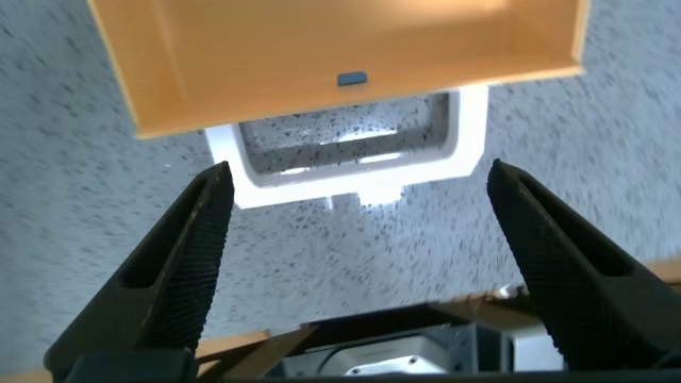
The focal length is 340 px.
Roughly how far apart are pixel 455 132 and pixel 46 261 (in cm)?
28.1

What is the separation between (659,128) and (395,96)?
21.3cm

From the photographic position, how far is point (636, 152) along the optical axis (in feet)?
0.776

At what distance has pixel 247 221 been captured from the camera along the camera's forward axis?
0.771 feet

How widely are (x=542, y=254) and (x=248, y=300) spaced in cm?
22.1

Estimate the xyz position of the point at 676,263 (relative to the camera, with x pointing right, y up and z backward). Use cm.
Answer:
(28.1, -6.0, -28.0)

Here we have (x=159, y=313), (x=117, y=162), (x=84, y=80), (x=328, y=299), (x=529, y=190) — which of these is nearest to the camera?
(x=159, y=313)

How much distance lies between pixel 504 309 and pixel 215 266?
1.198ft

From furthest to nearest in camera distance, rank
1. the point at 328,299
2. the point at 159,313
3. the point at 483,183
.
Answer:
the point at 328,299 → the point at 483,183 → the point at 159,313

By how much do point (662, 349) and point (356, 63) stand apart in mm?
177

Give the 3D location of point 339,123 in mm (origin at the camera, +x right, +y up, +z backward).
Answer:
(4, 41, -212)

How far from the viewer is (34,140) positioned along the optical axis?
7.93 inches

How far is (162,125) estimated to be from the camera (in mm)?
152

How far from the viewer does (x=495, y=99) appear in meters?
0.213

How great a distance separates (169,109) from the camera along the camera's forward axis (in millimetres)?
173

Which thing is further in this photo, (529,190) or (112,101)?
(112,101)

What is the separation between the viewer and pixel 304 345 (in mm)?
364

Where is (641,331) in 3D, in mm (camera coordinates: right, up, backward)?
(56, -26, -62)

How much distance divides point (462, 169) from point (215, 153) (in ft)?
0.444

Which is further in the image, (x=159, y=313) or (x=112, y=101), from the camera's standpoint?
(x=112, y=101)

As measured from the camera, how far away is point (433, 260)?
0.261m

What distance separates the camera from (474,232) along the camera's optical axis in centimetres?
25.3

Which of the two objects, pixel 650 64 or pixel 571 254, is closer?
pixel 571 254
